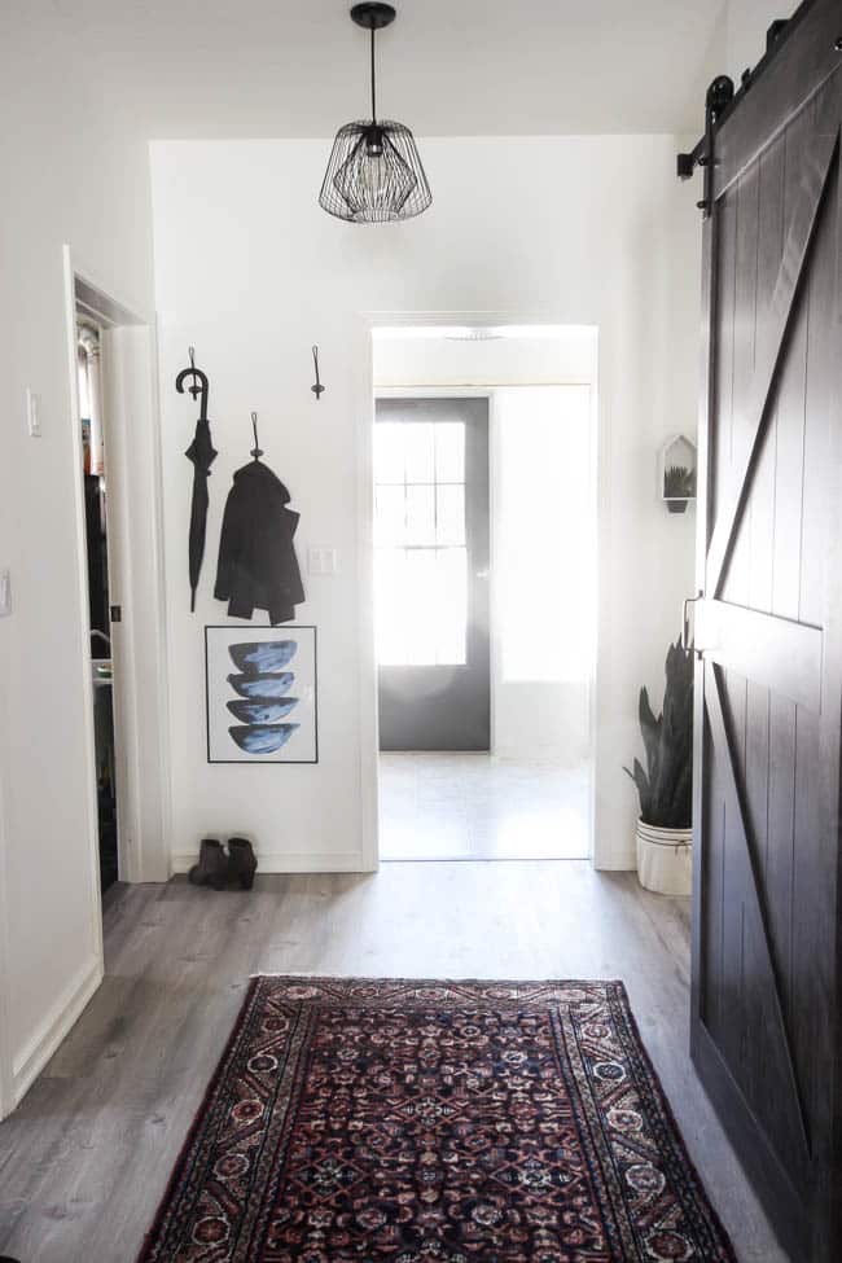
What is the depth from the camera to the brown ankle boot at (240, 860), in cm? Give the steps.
Opposite edges: (241, 837), (244, 890)
Real span across the view ≈ 19.8 cm
Span in pixels = √((244 − 241)² + (890 − 837)²) = 53 px
Focal length ≈ 1000 px
Distance = focal length × real span ÷ span in pixels = 1000 × 19.8 ÷ 53 = 373.6 cm
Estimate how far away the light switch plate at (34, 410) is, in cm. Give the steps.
Opposite edges: (31, 389), (33, 438)
Real span across the view ≈ 12.2 cm
Span in pixels = √((33 − 31)² + (438 − 389)²) = 49 px
Distance = focal length × real span ÷ span in pixels = 1000 × 12.2 ÷ 49 = 249.0 cm
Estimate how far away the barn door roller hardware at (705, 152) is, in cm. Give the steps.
Opposite edges: (727, 75), (698, 207)
Real span across the view ≈ 30.3 cm
Span in pixels = √((727 − 698)² + (207 − 75)²) = 135 px
Distance = focal length × real span ÷ span in pixels = 1000 × 30.3 ÷ 135 = 224.4 cm
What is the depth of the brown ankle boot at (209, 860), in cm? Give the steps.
Opposite edges: (207, 837), (207, 887)
Real span across the view ≈ 18.5 cm
Span in pixels = 887 − 837 = 50 px
Distance = focal length × real span ÷ span in pixels = 1000 × 18.5 ÷ 50 = 370.0 cm
